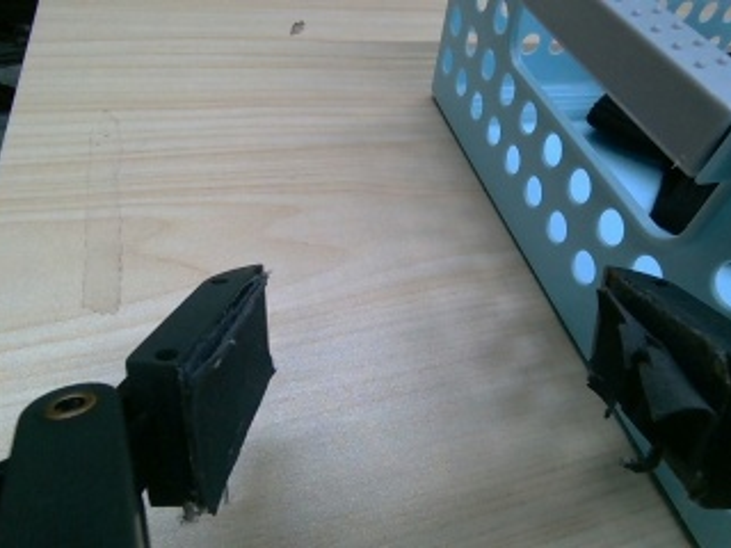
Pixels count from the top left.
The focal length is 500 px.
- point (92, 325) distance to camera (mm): 133
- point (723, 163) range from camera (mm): 78
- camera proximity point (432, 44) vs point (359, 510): point (359, 510)
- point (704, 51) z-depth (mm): 83
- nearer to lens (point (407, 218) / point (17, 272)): point (17, 272)
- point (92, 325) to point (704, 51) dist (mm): 150
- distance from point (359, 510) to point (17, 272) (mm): 113
